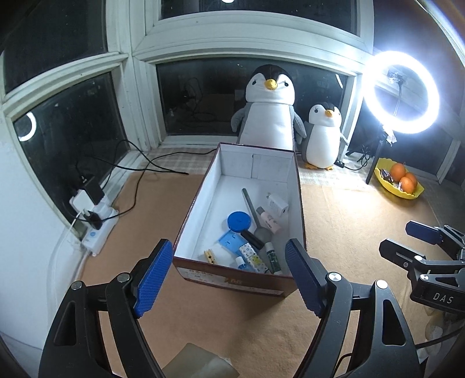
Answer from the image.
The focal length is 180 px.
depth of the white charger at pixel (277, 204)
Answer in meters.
0.375 meters
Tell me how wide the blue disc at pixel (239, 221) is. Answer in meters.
0.051 meters
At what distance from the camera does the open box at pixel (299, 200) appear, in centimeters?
29.7 centimeters
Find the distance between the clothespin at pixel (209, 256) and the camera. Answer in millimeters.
317 millimeters
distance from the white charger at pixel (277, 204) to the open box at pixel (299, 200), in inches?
3.2 inches
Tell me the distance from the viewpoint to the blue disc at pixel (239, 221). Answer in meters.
0.369 meters
